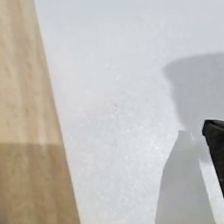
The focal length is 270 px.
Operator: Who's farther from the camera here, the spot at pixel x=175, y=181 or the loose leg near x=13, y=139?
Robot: Looks like the spot at pixel x=175, y=181.
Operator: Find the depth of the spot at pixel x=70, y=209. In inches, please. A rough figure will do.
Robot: The spot at pixel x=70, y=209 sits about 3 in away.
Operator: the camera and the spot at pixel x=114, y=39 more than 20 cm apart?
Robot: no
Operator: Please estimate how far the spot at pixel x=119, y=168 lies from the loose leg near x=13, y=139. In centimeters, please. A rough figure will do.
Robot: Straight line: 4 cm.
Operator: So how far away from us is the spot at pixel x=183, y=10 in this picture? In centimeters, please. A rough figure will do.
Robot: It's 12 cm away.
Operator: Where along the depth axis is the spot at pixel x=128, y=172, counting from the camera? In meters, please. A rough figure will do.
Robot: 0.10 m from the camera.
